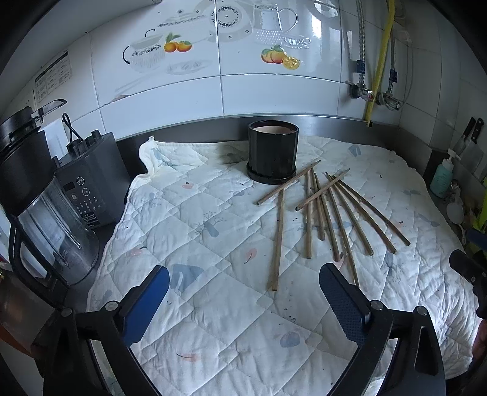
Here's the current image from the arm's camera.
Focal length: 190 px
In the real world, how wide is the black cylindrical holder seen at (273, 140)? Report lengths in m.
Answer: 0.097
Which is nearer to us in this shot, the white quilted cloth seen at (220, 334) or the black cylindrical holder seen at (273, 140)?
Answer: white quilted cloth
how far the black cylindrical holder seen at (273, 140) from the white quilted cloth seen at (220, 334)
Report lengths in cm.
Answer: 31.9
